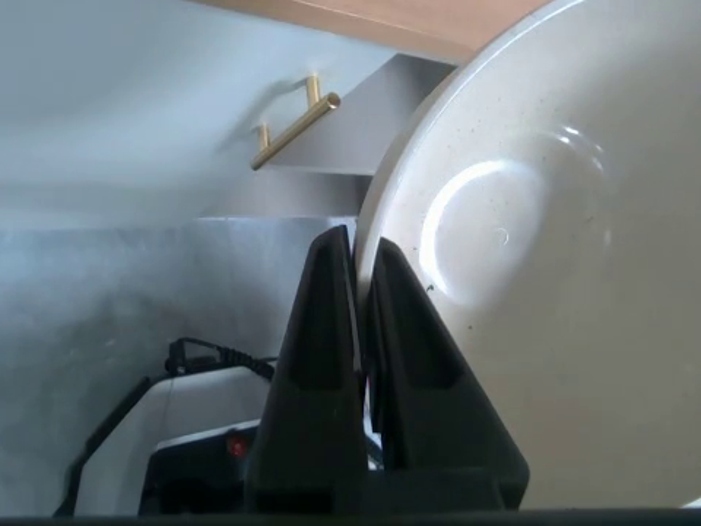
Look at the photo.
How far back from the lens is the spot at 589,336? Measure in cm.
17.2 centimetres
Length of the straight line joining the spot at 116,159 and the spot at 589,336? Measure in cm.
43.9 centimetres
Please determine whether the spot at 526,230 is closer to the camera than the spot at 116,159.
yes
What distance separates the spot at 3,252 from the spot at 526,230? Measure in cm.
87.1 centimetres
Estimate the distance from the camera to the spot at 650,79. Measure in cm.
14.6 centimetres
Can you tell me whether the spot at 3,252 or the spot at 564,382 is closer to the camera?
the spot at 564,382
